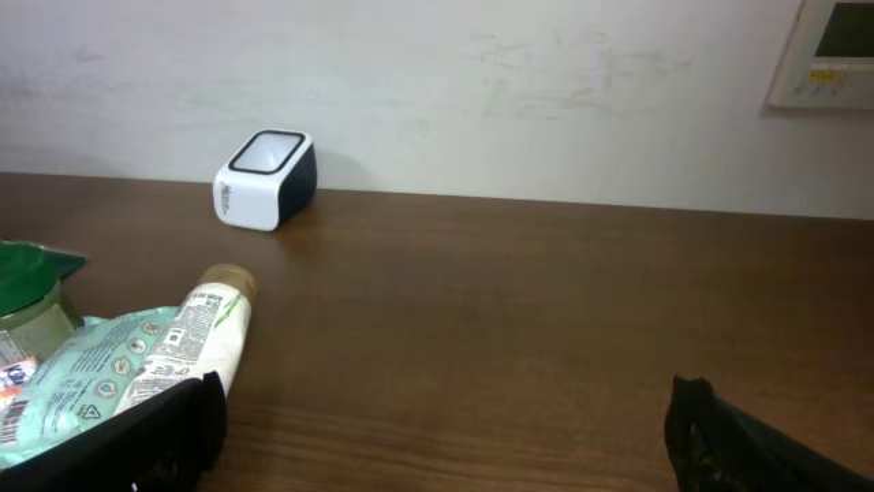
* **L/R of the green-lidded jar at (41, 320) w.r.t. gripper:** Left.
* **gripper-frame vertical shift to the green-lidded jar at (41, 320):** Down: 4.1 in.
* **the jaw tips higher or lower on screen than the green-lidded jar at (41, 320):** Lower.
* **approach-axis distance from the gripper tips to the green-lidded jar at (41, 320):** 7.2 in.
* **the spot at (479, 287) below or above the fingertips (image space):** Above.
